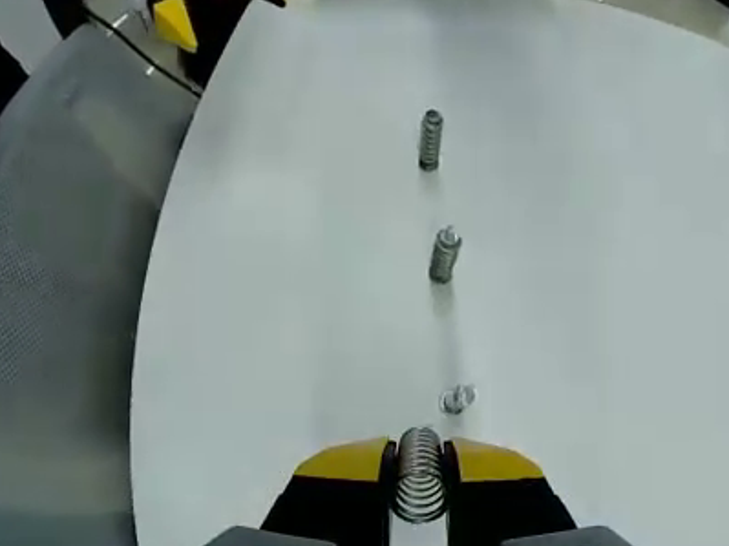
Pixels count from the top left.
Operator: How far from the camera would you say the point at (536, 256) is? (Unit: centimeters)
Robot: 26.9 cm
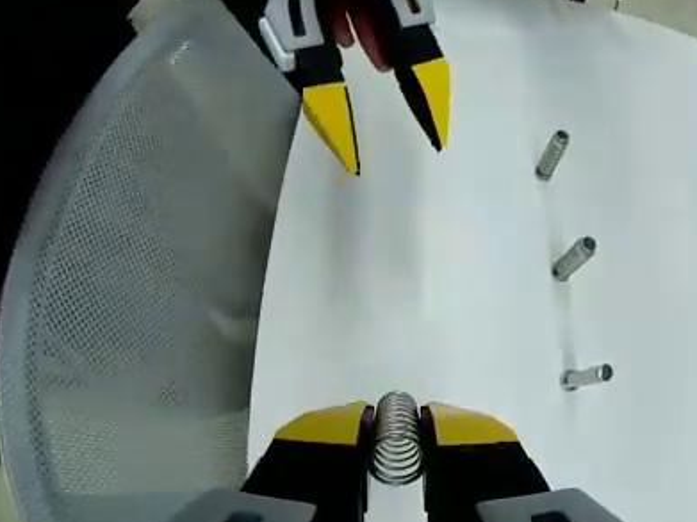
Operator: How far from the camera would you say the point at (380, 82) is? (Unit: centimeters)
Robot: 37.9 cm
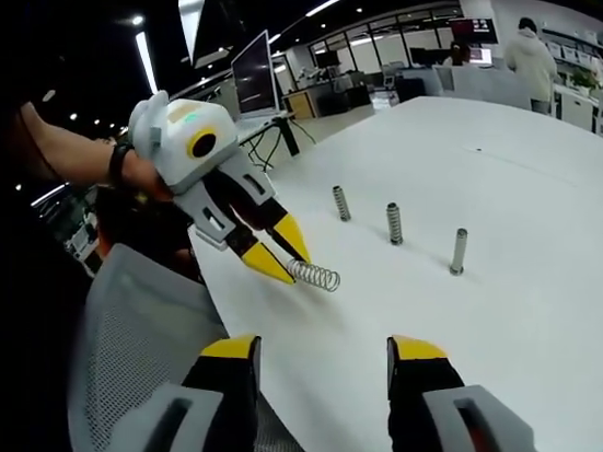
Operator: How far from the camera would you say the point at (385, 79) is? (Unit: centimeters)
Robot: 434.5 cm
